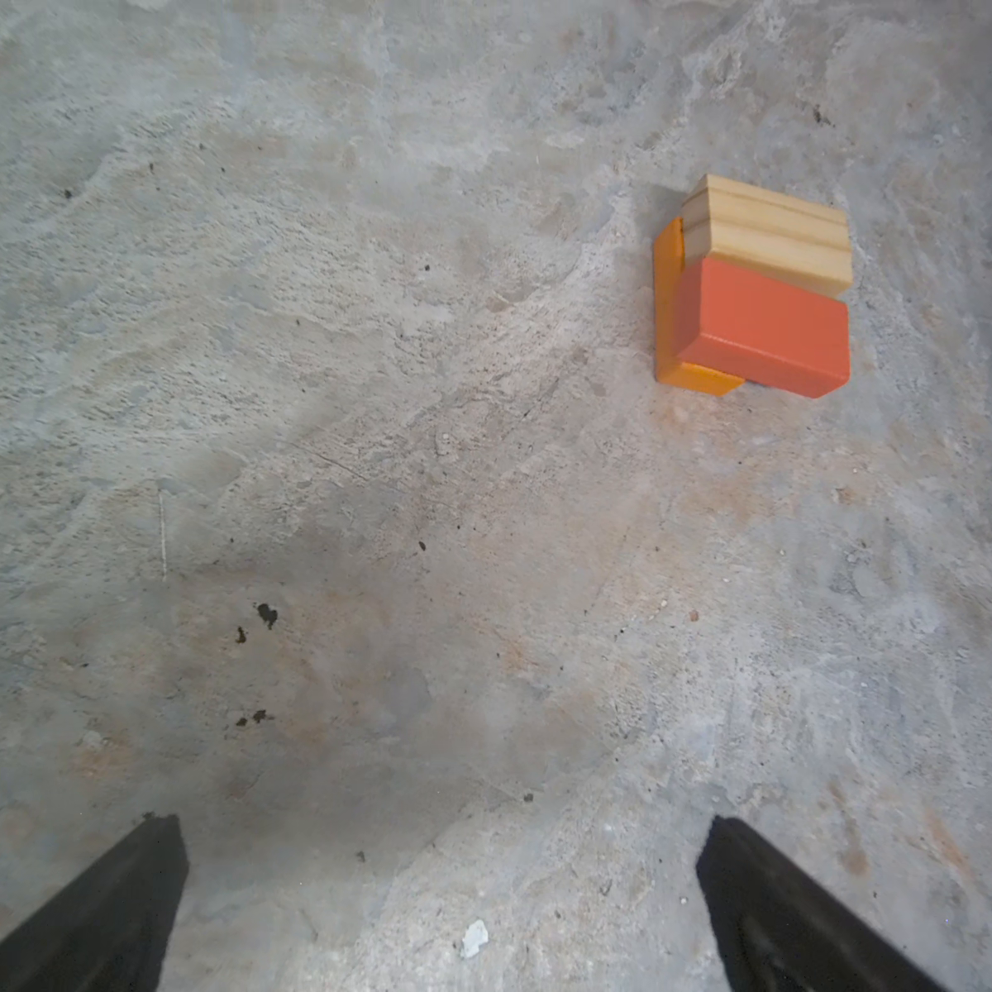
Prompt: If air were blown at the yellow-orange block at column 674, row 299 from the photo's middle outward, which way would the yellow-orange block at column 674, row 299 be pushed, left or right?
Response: right

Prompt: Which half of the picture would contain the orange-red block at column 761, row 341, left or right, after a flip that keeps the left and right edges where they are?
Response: right

